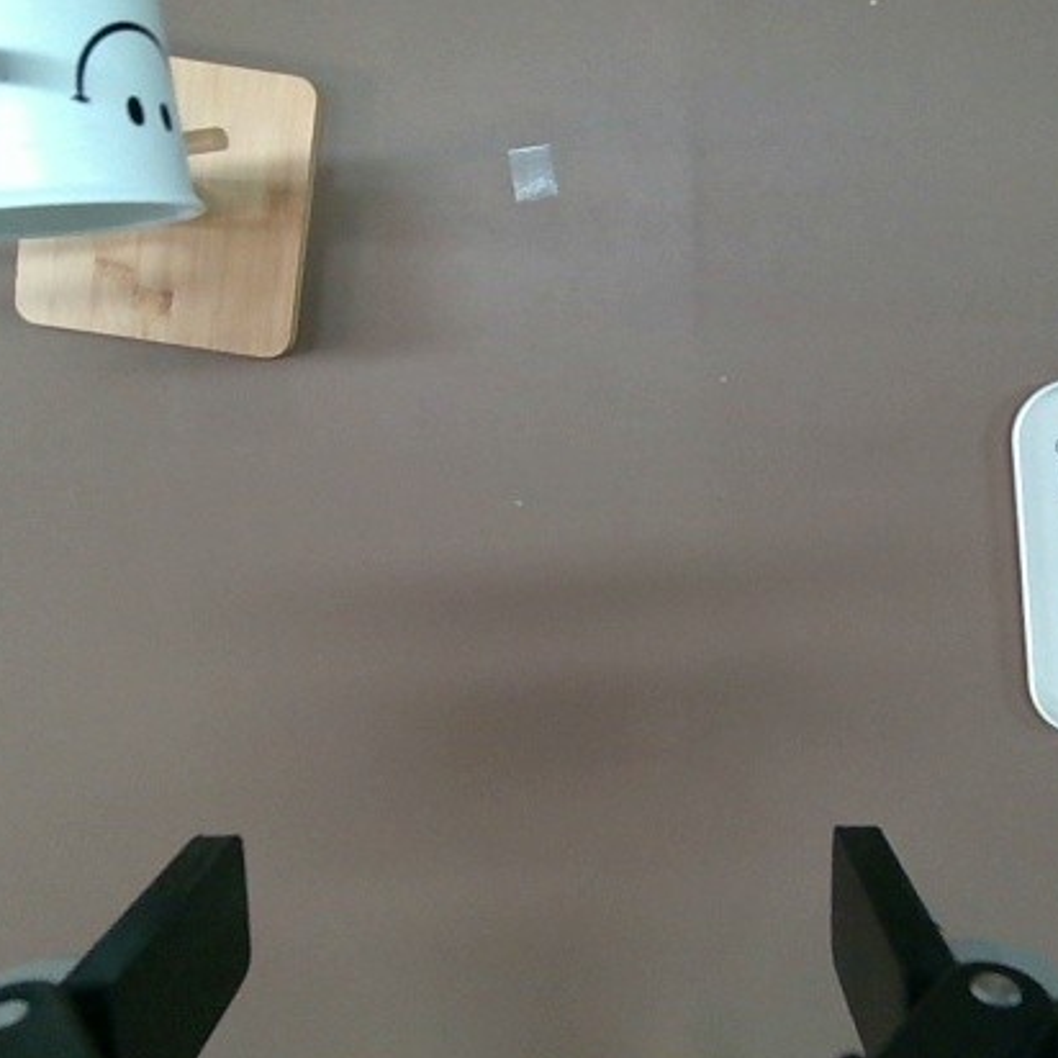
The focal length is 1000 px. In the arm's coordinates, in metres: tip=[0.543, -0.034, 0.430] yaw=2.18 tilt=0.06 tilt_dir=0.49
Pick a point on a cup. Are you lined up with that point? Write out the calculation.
Cup: pixel (21, 106)
Where the gripper would land: (597, 479)
Offset right in the picture ~ -0.163 m
Offset up in the picture ~ 0.155 m
Picture right, in the arm's axes = (cos(yaw), sin(yaw)) = (cos(2.18), sin(2.18)) = (-0.572, 0.820)
Picture up, in the arm's axes = (-sin(yaw), cos(yaw)) = (-0.820, -0.572)
Move = offset right * picture right + offset up * picture up = -0.163 * (-0.572, 0.820) + 0.155 * (-0.820, -0.572) = (-0.034, -0.222) m
New position = tip + move = (0.543, -0.034) + (-0.034, -0.222) = (0.509, -0.256) m
Distance to move = sqrt((-0.034)**2 + (-0.222)**2) = 0.225 m
Lined up (within 0.02 m)? 0.225 >= 0.02, so no
